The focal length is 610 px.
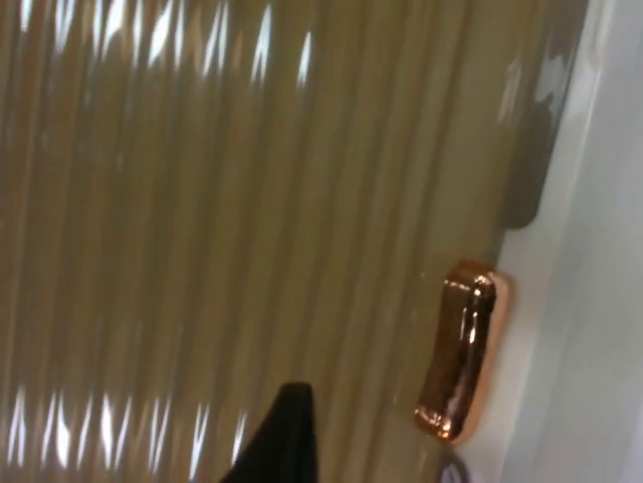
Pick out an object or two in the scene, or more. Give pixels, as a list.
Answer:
- lid [202, 201]

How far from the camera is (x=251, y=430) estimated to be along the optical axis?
0.579ft

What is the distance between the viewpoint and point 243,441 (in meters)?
0.176

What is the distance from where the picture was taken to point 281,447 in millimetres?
90

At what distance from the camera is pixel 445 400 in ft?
0.522

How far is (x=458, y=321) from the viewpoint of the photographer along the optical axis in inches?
6.16
